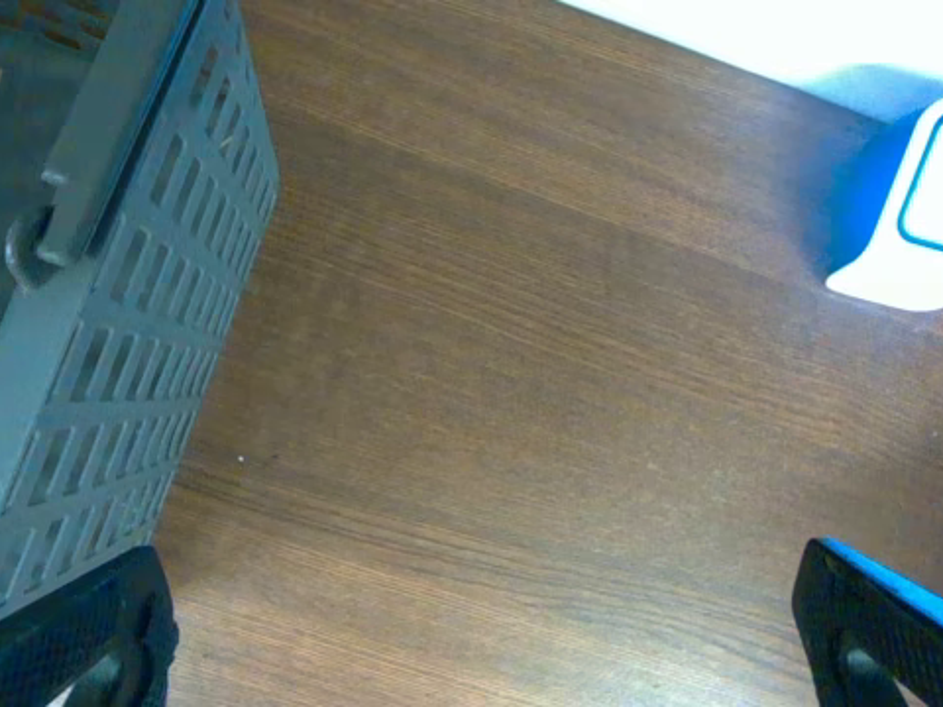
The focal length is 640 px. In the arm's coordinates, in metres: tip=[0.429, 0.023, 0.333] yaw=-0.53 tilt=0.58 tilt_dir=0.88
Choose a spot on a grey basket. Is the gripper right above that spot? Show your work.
Grey basket: pixel (67, 156)
Going straight down, the gripper lands at: (435, 461)
Offset right in the image ≈ -0.104 m
Offset up in the image ≈ 0.093 m
Image right, in the arm's axes = (cos(yaw), sin(yaw)) = (cos(-0.53), sin(-0.53)) = (0.863, -0.506)
Image up, in the arm's axes = (-sin(yaw), cos(yaw)) = (0.506, 0.863)
Move = offset right × image right + offset up × image up = -0.104 × (0.863, -0.506) + 0.093 × (0.506, 0.863) = (-0.043, 0.133) m
Goal = tip + move = (0.429, 0.023) + (-0.043, 0.133) = (0.386, 0.156) m
Distance to move = √((-0.043)² + 0.133²) = 0.140 m
Lined up (within 0.02 m)? 0.140 ≥ 0.02, so no
